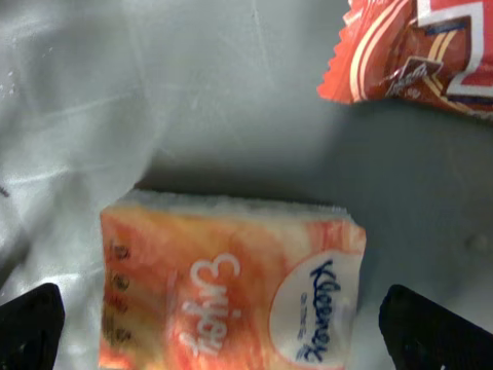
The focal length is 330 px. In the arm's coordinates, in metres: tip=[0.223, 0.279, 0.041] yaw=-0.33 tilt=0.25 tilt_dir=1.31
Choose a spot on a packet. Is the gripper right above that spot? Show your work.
Packet: at (232, 270)
Where the gripper would land: (216, 303)
Error right in the picture: about 0.004 m
Error up in the picture: about 0.013 m
Picture right, in the arm's axes = (cos(yaw), sin(yaw)) = (cos(-0.33), sin(-0.33)) = (0.946, -0.324)
Picture up, in the arm's axes = (-sin(yaw), cos(yaw)) = (0.324, 0.946)
Move = error right * picture right + error up * picture up = 0.004 * (0.946, -0.324) + 0.013 * (0.324, 0.946) = (0.008, 0.011) m
Goal = tip + move = (0.223, 0.279) + (0.008, 0.011) = (0.231, 0.290) m
Distance to move = sqrt(0.008^2 + 0.011^2) = 0.014 m
Lined up (within 0.02 m)? 0.014 < 0.02, so yes
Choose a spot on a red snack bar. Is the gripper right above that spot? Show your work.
Red snack bar: at (449, 54)
Where the gripper would land: (216, 303)
Error right in the picture: about 0.055 m
Error up in the picture: about 0.067 m
Picture right, in the arm's axes = (cos(yaw), sin(yaw)) = (cos(-0.33), sin(-0.33)) = (0.946, -0.324)
Picture up, in the arm's axes = (-sin(yaw), cos(yaw)) = (0.324, 0.946)
Move = error right * picture right + error up * picture up = 0.055 * (0.946, -0.324) + 0.067 * (0.324, 0.946) = (0.074, 0.046) m
Goal = tip + move = (0.223, 0.279) + (0.074, 0.046) = (0.297, 0.325) m
Distance to move = sqrt(0.074^2 + 0.046^2) = 0.087 m
Lined up (within 0.02 m)? 0.087 >= 0.02, so no
